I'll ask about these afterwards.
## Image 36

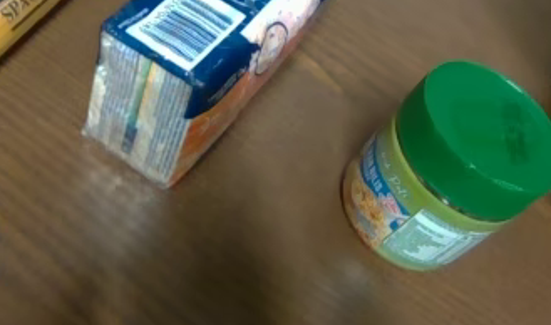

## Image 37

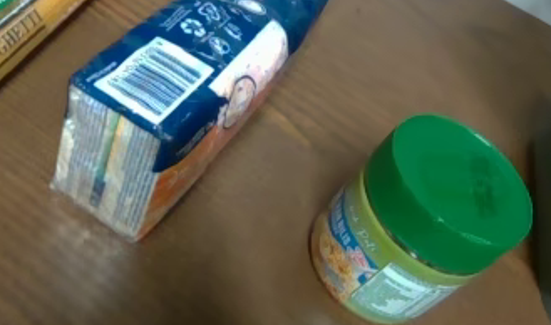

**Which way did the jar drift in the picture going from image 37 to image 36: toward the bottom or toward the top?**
toward the top

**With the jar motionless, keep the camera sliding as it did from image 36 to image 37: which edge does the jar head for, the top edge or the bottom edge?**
the bottom edge

